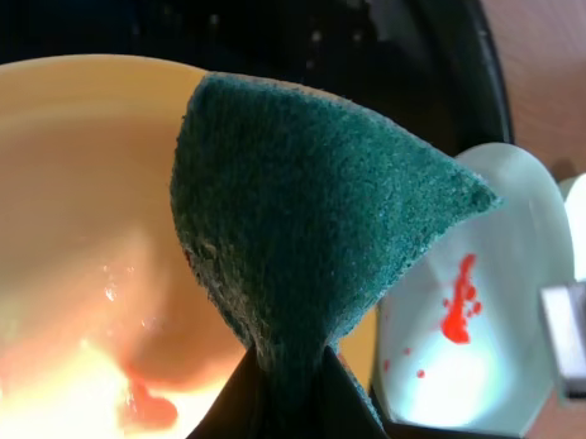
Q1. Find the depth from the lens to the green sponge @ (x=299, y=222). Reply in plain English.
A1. From the lens, the green sponge @ (x=299, y=222) is about 7.6 cm away.

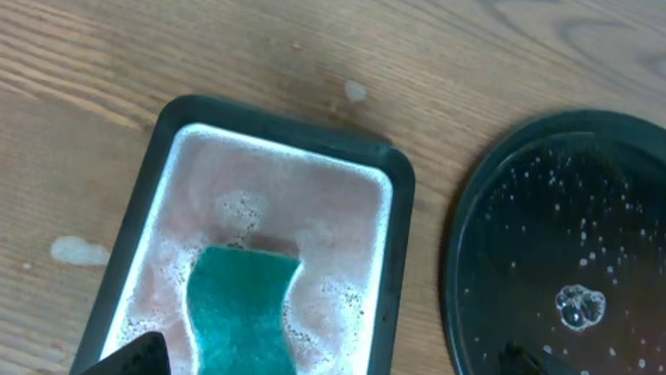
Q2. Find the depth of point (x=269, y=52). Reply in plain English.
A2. From the lens, point (x=269, y=52) is about 39.7 cm away.

